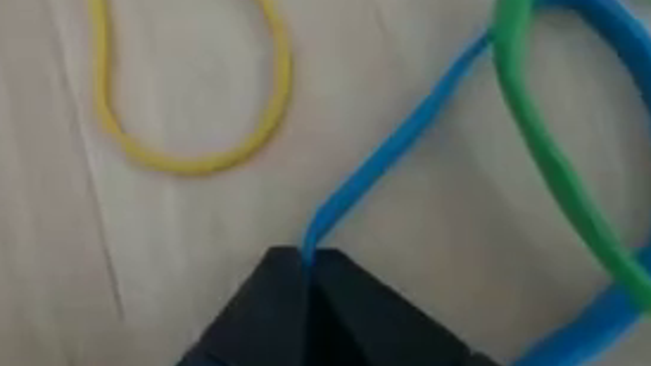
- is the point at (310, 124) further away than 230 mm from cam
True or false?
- false
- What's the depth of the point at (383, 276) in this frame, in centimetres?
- approximately 9.4 cm
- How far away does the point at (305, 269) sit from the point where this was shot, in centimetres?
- approximately 9.4 cm
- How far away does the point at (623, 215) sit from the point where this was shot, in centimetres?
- approximately 9.7 cm
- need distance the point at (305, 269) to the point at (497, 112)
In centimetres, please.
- approximately 3.0 cm
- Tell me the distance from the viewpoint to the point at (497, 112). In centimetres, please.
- approximately 9.7 cm
